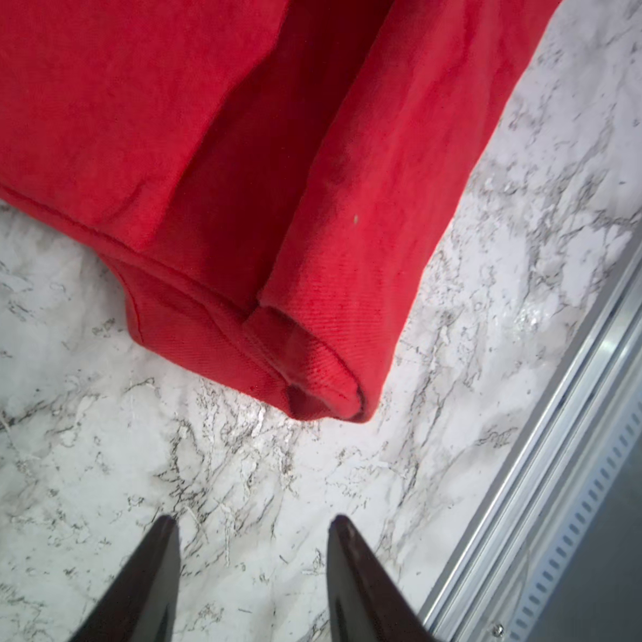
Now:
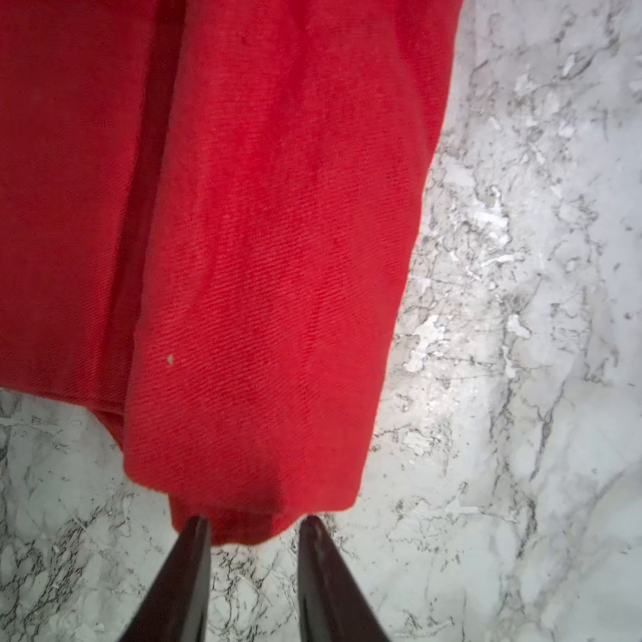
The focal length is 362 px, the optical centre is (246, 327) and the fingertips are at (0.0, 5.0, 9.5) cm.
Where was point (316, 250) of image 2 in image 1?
[428, 201]
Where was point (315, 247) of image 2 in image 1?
[428, 199]
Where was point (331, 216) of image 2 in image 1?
[439, 184]
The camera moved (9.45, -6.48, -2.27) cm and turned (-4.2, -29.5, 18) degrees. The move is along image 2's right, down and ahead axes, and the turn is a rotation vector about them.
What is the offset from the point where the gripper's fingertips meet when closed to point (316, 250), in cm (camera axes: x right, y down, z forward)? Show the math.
In image 1: (428, 201)
Lens distortion: small
Without the rotation = (428, 201) rotated by (4.2, 29.5, -18) degrees = (698, -31)
Parallax in x = 698 − 316 = 382 px
Pixels from centre = 698 − 246 = 452 px
Depth = (focal length × move right − pixels from centre × move ahead) / parallax = (362 × 9.45 − 452 × (-2.27)) / 382 = (3420.9 − (-1026.04)) / 382 = 4446.94 / 382 = 11.6 cm
Right of the camera ≈ 2.2 cm
Down from the camera ≈ -2.3 cm
Offset = (right, down, depth) − fingertips = (2.2, -2.3, 11.6) − (0.0, 5.0, 9.5) = (2.2, -7.3, 2.1) cm
Would the fingertips close on that exact spot? no
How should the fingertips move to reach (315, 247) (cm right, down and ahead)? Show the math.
In image 1: (428, 199)
Lens distortion: small
Without the rotation = (428, 199) rotated by (4.2, 29.5, -18) degrees = (697, -34)
Parallax in x = 697 − 315 = 382 px
Pixels from centre = 697 − 246 = 451 px
Depth = (focal length × move right − pixels from centre × move ahead) / parallax = (362 × 9.45 − 451 × (-2.27)) / 382 = (3420.9 − (-1023.77)) / 382 = 4444.67 / 382 = 11.6 cm
Right of the camera ≈ 2.2 cm
Down from the camera ≈ -2.4 cm
Offset = (right, down, depth) − fingertips = (2.2, -2.4, 11.6) − (0.0, 5.0, 9.5) = (2.2, -7.4, 2.1) cm
Would the fingertips close on that exact spot? no
